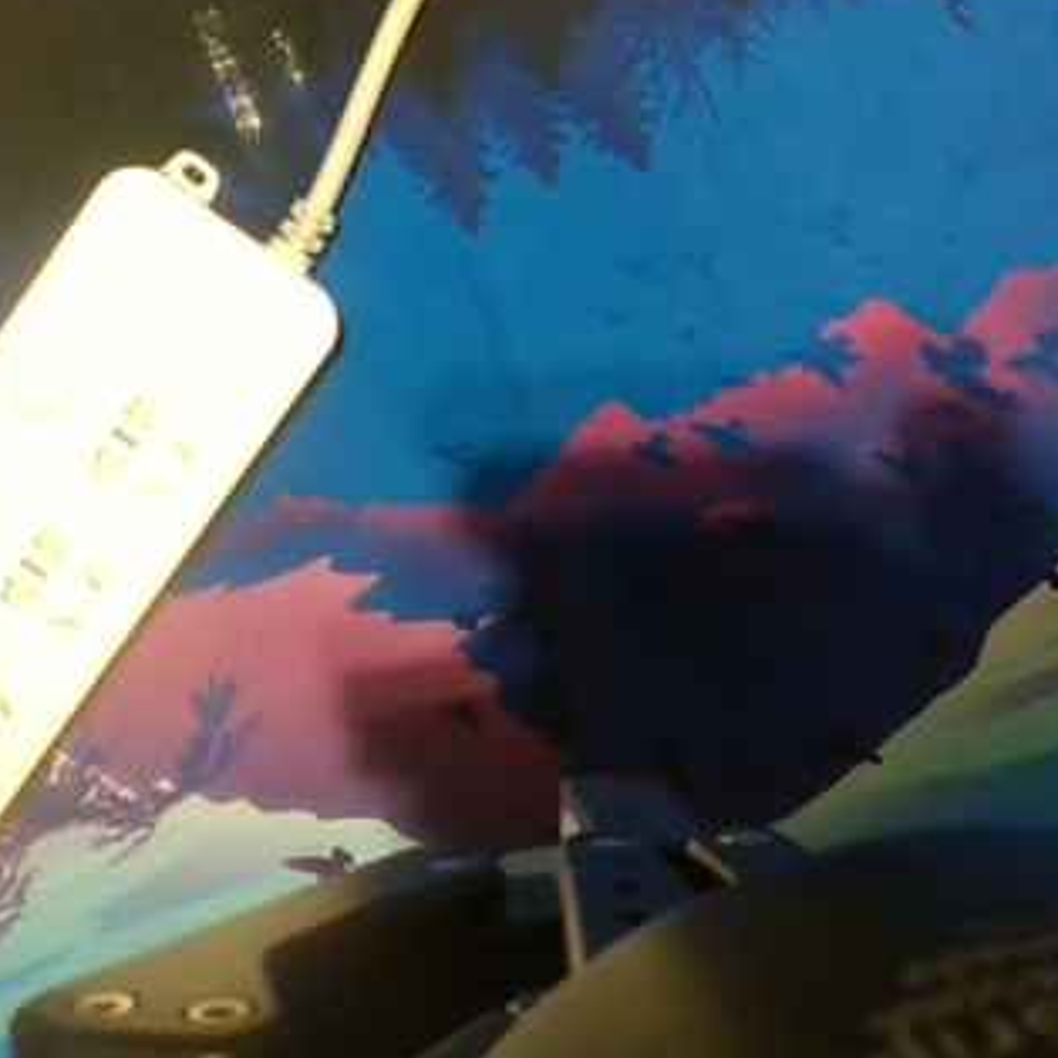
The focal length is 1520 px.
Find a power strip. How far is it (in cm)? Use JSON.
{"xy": [18, 550], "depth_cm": 40.9}
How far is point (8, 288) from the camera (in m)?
0.41
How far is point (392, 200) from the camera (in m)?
0.41
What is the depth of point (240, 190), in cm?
41.1
